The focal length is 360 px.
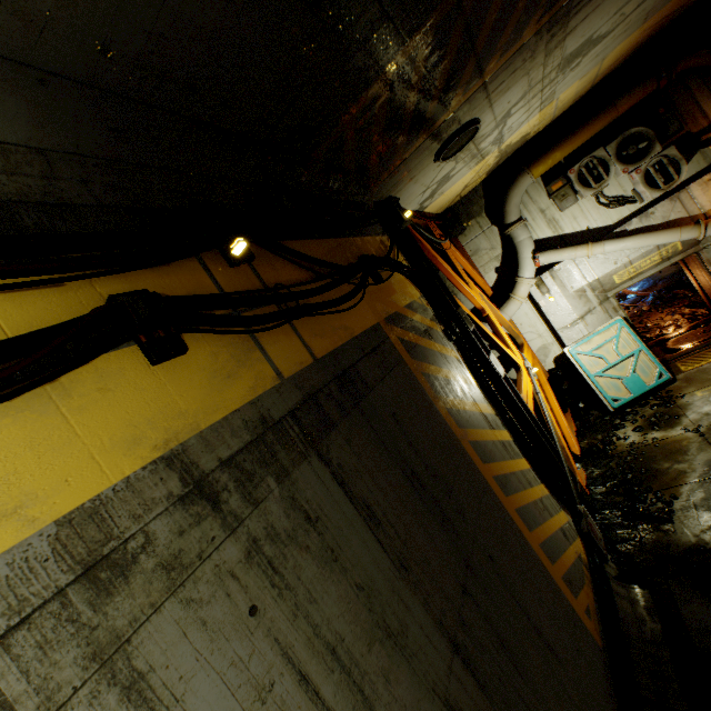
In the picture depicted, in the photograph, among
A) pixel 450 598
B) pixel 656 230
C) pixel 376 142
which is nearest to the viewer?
pixel 450 598

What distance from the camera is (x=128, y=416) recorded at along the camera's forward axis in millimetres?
1574

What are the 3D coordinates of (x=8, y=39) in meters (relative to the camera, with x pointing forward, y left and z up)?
(1.48, 1.44, 1.32)

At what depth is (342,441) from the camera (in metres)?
2.52

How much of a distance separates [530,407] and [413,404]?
4648mm

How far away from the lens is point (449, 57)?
357cm

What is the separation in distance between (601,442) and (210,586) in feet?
32.2

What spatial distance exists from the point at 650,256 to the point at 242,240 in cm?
1056

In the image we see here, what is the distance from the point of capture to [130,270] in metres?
1.90

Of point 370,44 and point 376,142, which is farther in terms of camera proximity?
point 376,142

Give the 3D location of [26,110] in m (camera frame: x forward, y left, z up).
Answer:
(1.69, 1.57, 1.17)

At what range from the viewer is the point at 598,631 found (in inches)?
163

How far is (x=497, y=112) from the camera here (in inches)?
230

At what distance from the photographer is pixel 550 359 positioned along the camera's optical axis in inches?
423

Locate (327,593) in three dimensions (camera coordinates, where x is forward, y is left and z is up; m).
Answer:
(1.86, 0.15, -1.24)

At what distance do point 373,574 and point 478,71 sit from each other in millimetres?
5280

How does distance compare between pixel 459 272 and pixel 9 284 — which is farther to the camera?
pixel 459 272

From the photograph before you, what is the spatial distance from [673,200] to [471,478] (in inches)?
361

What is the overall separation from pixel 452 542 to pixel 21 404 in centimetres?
289

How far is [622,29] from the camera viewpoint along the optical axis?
5.96 meters

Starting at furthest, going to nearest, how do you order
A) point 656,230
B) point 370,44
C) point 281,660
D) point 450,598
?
point 656,230 > point 370,44 > point 450,598 > point 281,660

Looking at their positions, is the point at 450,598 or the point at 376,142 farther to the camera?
the point at 376,142

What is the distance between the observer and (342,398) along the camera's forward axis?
9.07ft
